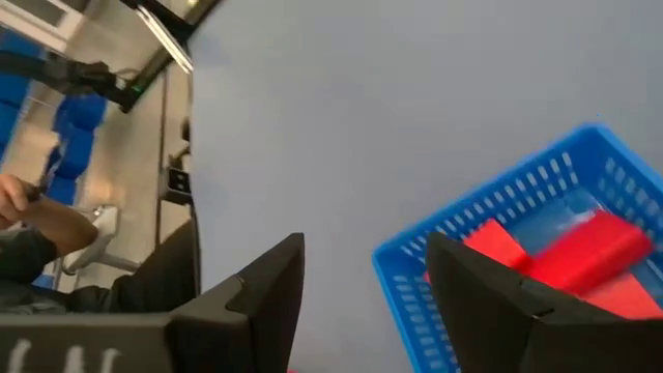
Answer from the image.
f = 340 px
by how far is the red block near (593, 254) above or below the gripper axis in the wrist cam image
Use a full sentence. In the gripper frame, the vertical correction needed to align with the red block near (593, 254) is 4.7 centimeters down.
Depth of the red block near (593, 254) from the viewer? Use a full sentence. Looking through the camera, the red block near (593, 254) is about 19.1 centimeters away.
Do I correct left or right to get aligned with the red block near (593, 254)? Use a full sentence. To bring the tool in line with the red block near (593, 254), nudge it right.
